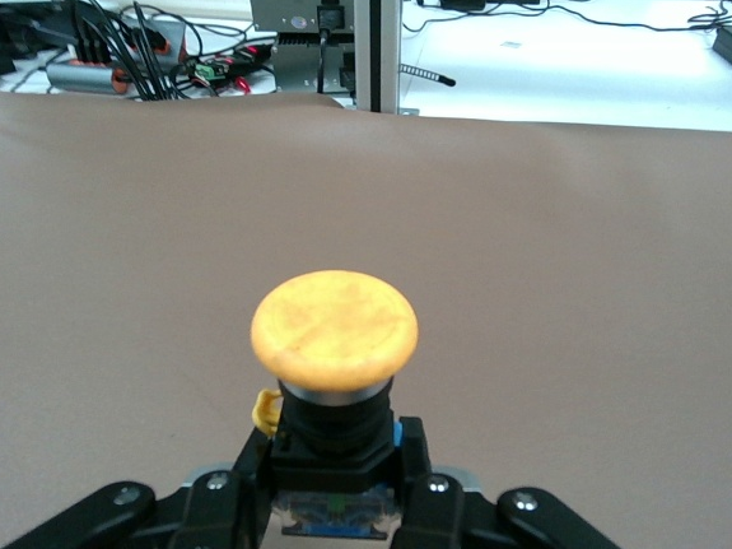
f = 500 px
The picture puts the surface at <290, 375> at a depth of 100 millimeters.
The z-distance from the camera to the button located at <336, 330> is 105 millimeters.
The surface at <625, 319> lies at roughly 289 millimeters from the camera.
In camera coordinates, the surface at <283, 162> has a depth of 446 millimeters.
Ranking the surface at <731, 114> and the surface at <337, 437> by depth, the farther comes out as the surface at <731, 114>.
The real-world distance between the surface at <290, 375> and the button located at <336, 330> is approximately 13 millimeters.
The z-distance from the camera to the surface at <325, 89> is 592 millimeters.
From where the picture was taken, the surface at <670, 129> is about 492 millimeters away.
